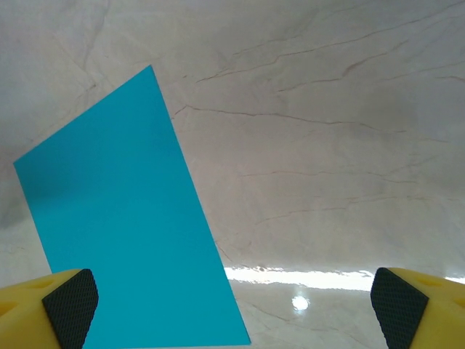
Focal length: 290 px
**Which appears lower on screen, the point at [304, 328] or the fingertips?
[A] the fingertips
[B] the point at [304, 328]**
B

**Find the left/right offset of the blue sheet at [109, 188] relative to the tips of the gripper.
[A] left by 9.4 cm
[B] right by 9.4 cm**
A

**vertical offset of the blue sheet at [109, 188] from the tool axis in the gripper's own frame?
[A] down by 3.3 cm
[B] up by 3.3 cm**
A

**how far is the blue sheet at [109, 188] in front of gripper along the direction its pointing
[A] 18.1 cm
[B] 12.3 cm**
B

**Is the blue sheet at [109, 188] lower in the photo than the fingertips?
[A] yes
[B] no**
B

